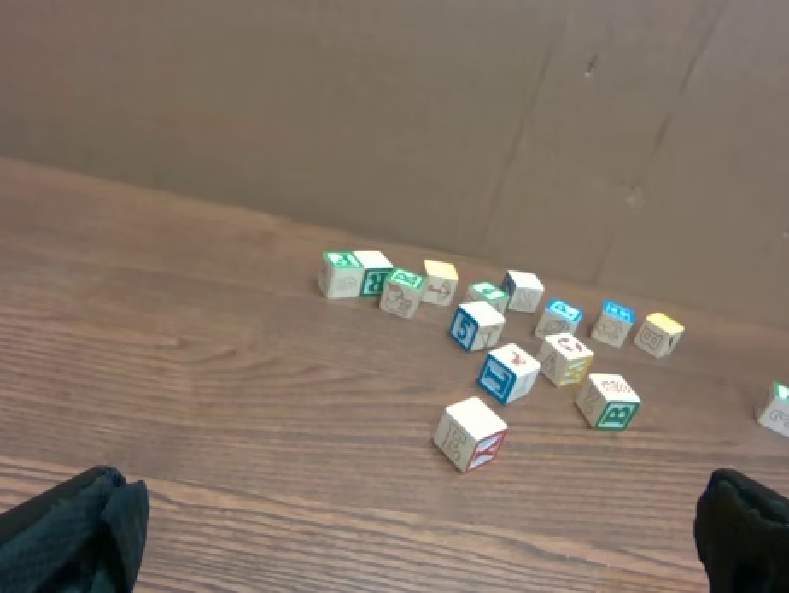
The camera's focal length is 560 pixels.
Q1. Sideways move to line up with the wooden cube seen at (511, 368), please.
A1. Right by 81 mm.

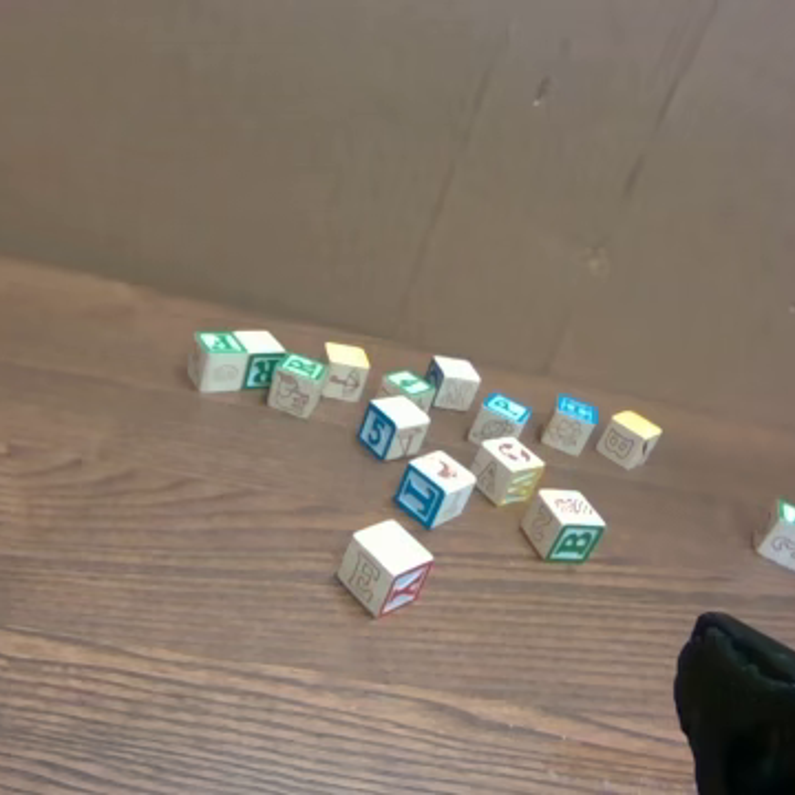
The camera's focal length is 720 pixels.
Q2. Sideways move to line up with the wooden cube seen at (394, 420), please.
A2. Right by 62 mm.

